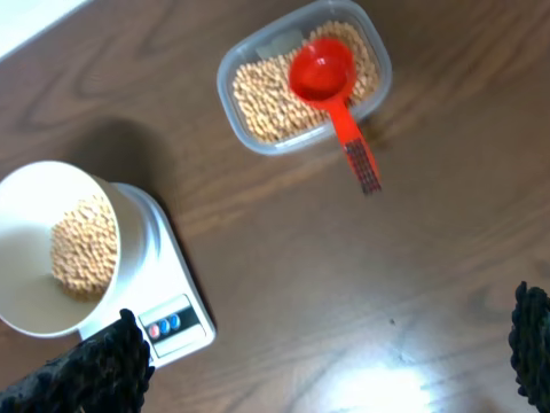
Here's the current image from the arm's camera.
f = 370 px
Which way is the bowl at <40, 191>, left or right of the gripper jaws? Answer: Left.
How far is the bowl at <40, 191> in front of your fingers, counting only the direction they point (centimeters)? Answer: 28.9 cm.
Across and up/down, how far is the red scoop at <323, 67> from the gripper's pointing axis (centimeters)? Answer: 0.5 cm right and 4.2 cm up.
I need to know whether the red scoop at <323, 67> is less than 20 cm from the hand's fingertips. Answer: No.
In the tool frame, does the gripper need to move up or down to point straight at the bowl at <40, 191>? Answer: Down.
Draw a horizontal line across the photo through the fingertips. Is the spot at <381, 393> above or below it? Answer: Below.
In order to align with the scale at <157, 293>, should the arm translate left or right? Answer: Left.
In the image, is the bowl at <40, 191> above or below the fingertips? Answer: Above.
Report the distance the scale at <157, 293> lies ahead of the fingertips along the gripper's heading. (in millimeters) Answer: 263 mm.
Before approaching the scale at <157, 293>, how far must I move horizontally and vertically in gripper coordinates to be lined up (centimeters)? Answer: 17.9 cm left and 19.1 cm down.
